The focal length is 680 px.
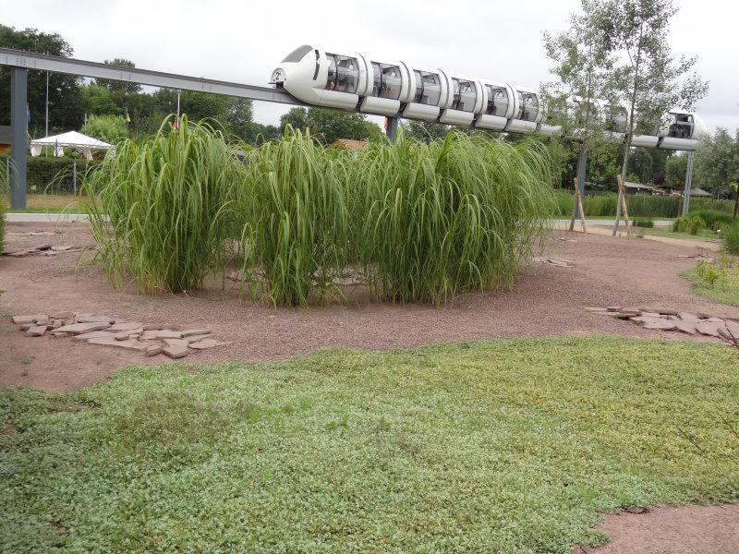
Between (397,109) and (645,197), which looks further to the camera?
(645,197)

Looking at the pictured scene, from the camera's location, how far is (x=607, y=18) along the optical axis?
727 inches

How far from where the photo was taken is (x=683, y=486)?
120 inches

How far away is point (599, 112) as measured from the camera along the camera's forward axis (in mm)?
19344

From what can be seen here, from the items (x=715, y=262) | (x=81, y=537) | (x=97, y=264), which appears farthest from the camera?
(x=715, y=262)

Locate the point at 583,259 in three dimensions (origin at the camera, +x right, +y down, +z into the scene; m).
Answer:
(3.66, -0.29, 11.62)

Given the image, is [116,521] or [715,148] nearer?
[116,521]

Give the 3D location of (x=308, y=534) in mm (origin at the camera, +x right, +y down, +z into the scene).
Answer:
(-217, 923, 2436)

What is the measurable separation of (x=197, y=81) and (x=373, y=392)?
15567 millimetres

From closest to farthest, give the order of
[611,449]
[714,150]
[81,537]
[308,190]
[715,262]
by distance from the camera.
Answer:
[81,537] < [611,449] < [308,190] < [715,262] < [714,150]

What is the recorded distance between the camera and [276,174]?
6.24m

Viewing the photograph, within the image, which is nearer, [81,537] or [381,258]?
[81,537]

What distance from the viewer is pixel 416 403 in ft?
12.9

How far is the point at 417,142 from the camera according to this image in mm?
7184

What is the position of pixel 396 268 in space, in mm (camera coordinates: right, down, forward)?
(271, -87, 6750)

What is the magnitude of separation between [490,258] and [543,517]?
4.65 metres

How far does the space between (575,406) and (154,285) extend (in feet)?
14.6

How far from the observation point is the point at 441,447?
10.6 feet

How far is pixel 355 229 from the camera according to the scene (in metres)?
6.55

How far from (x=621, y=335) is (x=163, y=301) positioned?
4.32 meters

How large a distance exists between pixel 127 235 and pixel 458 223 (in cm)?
328

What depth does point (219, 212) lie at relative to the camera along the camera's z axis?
250 inches

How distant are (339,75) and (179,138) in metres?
12.2
